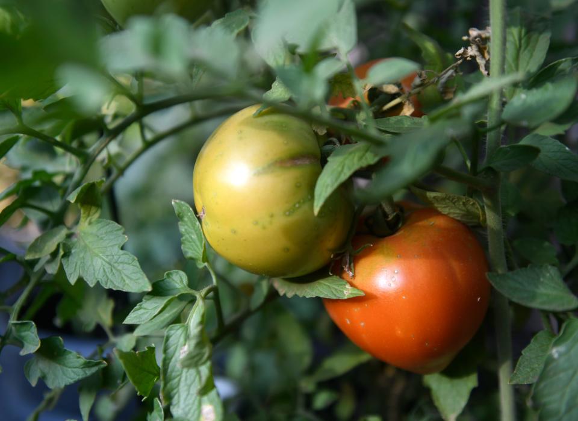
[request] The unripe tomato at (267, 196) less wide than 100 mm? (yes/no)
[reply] yes
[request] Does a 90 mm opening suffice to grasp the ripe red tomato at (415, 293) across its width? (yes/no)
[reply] yes
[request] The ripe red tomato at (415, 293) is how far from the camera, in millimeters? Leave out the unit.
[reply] 334
